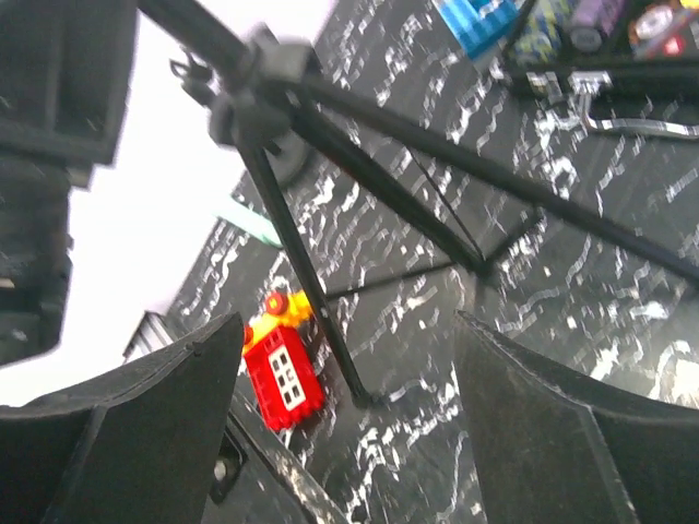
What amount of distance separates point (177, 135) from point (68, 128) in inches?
23.64

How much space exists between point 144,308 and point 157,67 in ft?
1.37

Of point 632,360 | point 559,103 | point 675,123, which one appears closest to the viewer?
point 632,360

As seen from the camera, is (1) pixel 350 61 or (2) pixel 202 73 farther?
(1) pixel 350 61

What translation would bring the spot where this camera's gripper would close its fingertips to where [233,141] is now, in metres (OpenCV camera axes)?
(-0.053, -0.078, 0.049)

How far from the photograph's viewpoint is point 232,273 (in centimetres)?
67.3

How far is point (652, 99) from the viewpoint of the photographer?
0.36m

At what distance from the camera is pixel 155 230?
752 millimetres

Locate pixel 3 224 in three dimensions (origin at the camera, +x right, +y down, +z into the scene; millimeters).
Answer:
(-172, -21, 211)

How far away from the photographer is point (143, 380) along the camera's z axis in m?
0.09

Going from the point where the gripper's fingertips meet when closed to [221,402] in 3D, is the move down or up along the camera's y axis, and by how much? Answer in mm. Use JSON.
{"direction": "down", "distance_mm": 20}

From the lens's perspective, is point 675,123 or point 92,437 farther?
point 675,123

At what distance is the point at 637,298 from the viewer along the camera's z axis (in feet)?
1.04

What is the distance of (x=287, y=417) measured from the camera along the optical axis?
1.510 ft

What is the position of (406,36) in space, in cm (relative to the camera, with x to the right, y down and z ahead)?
(8.1, -32.6, 60.4)

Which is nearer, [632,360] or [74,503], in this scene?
[74,503]

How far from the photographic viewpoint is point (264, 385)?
50.3 cm

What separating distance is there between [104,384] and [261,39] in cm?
16.9

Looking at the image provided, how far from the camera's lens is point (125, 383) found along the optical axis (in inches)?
3.31

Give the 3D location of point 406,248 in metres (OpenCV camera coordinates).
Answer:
(0.062, -0.020, 0.472)

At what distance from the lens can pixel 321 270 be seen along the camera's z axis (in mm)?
545

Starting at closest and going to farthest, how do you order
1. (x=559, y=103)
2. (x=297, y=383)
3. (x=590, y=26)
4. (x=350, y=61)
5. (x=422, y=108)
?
1. (x=590, y=26)
2. (x=559, y=103)
3. (x=297, y=383)
4. (x=422, y=108)
5. (x=350, y=61)

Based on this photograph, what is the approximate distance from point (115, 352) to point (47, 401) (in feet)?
2.67

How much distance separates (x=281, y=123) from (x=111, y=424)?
148mm

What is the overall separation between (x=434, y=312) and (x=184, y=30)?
0.32 m

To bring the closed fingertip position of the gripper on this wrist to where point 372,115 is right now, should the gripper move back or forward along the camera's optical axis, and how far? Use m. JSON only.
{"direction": "forward", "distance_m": 0.051}

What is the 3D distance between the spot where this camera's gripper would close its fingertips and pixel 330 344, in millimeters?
201
